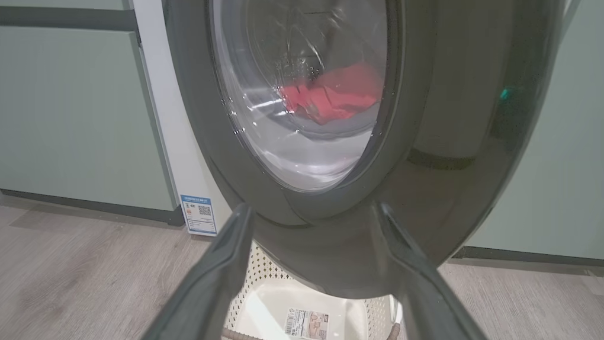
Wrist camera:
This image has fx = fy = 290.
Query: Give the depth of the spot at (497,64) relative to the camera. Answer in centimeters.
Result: 10.9 centimeters.
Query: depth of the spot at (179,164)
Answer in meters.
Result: Around 0.625 meters.
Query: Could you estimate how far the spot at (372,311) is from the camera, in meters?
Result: 0.544 meters from the camera.
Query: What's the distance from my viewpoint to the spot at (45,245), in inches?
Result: Its depth is about 28.9 inches.
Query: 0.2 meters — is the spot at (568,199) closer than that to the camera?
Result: no
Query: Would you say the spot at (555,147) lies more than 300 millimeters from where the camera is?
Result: yes
